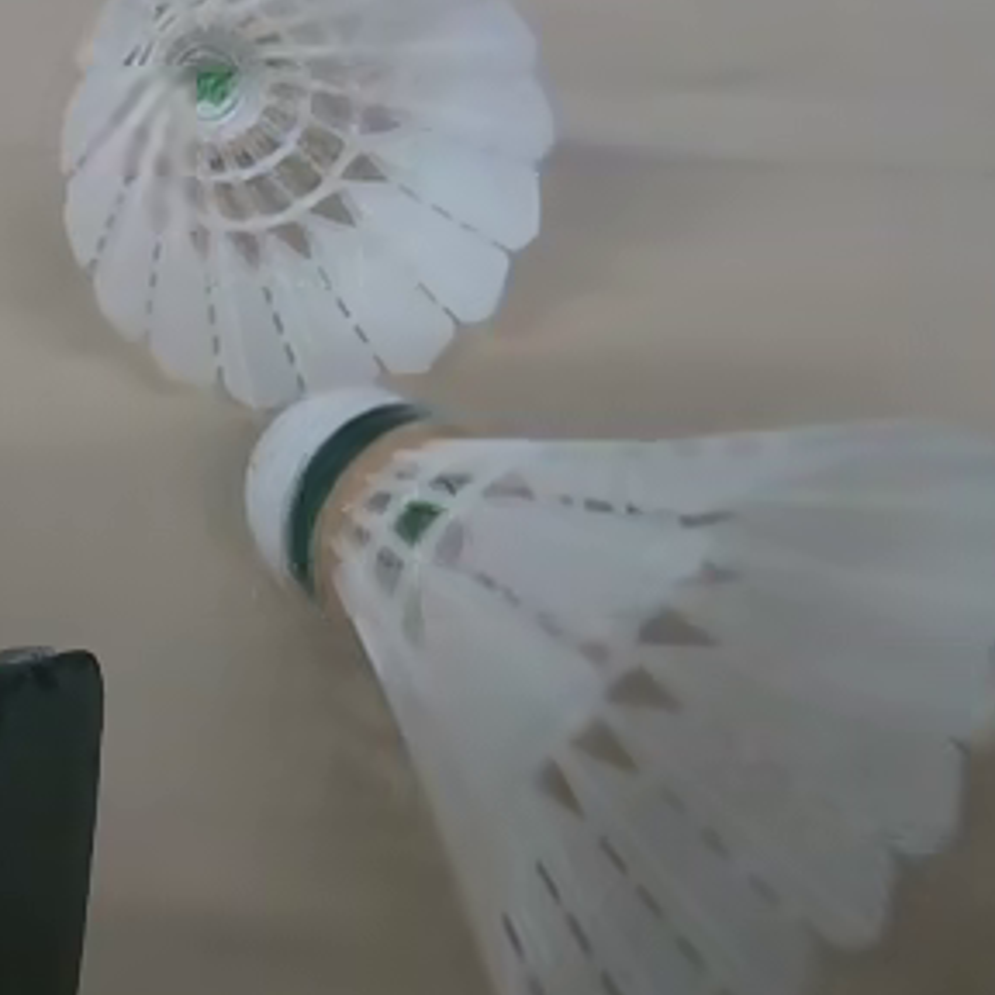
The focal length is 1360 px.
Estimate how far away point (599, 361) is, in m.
0.178
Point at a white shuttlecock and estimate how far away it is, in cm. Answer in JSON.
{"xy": [305, 122], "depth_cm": 18.7}
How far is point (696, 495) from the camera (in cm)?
12.2
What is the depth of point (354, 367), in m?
0.179
